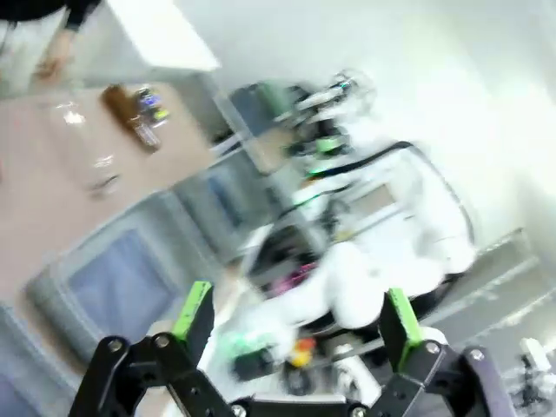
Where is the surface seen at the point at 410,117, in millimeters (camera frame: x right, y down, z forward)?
(1308, -944, 2833)

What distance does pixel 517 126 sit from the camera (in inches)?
88.48

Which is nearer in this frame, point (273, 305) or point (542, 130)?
point (273, 305)

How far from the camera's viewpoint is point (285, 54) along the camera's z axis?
281.7cm

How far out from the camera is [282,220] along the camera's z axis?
189.9 cm

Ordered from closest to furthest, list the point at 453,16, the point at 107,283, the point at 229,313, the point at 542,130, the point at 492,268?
the point at 107,283
the point at 229,313
the point at 542,130
the point at 453,16
the point at 492,268

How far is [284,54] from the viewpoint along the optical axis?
9.243 ft

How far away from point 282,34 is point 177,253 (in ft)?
9.220

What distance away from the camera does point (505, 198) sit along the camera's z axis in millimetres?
2966

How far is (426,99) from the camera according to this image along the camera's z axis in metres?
2.704

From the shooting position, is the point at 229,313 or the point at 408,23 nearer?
the point at 229,313

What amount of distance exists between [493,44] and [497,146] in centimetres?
121.8

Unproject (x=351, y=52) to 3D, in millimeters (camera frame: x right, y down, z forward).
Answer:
(695, -1522, 2668)

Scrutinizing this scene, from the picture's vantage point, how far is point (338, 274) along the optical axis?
2.714ft

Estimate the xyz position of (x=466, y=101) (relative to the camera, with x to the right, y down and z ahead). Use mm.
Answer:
(1886, -1119, 2617)

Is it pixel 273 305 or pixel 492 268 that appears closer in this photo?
pixel 273 305

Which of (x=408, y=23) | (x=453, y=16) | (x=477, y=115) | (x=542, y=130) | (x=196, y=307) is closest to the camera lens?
(x=196, y=307)

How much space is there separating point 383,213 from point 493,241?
2384 millimetres

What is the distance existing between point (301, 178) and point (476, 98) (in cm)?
206.2

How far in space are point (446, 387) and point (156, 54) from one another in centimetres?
128.0

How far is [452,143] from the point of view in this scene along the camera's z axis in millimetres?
2844

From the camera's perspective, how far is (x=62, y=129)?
1.613ft

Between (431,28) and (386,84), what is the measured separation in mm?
752
